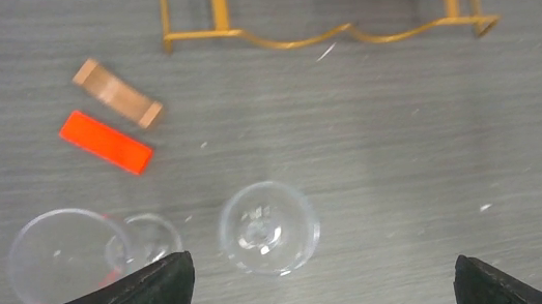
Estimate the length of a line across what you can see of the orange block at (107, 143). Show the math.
Real span ≈ 7.8 cm
Edge pixels: (66, 122), (146, 163)
Span in pixels = sqrt((146 - 66)^2 + (163 - 122)^2) = 90 px
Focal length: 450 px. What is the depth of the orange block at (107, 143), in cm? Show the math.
Distance = focal length * real span / span in pixels = 450 * 7.8 / 90 = 39.0 cm
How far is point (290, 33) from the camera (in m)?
0.46
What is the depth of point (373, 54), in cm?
48.1
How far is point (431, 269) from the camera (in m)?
0.48
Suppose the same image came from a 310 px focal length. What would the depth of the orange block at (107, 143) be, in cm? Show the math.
Distance = focal length * real span / span in pixels = 310 * 7.8 / 90 = 26.9 cm
